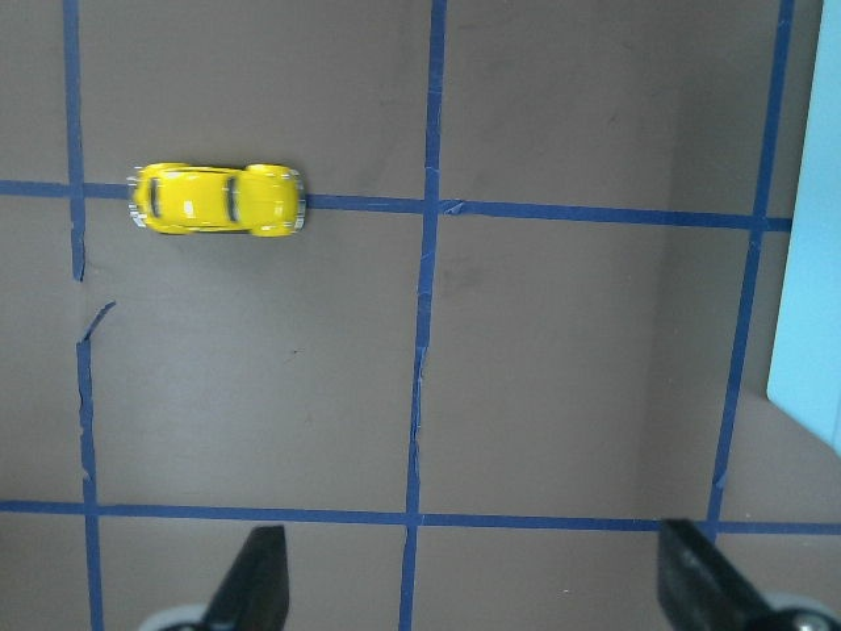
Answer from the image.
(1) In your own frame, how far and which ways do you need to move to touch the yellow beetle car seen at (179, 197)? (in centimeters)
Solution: 17 cm left; 11 cm up; 25 cm forward
